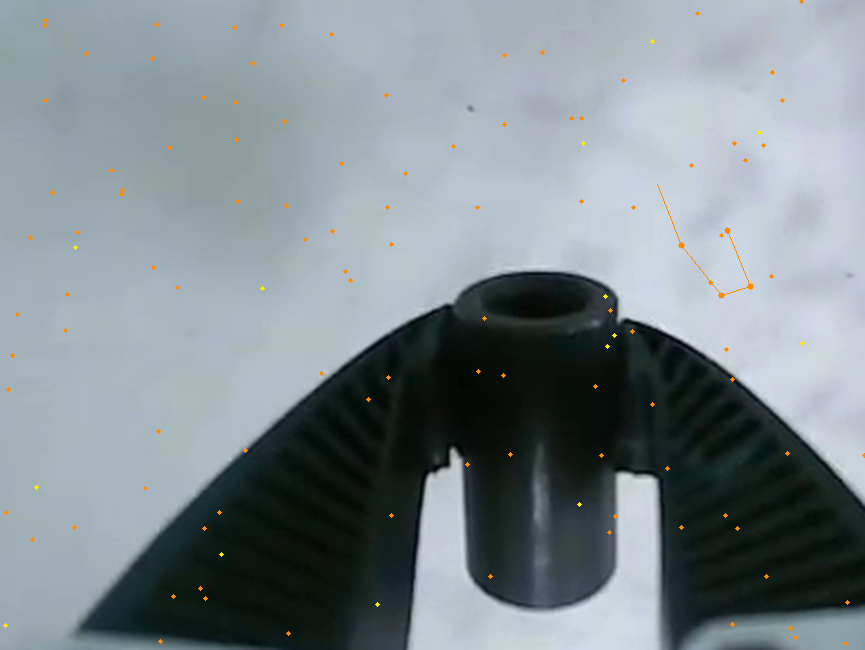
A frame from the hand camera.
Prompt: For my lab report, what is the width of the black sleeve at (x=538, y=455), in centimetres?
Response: 2.2

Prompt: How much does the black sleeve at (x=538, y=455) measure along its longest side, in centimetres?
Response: 4.2

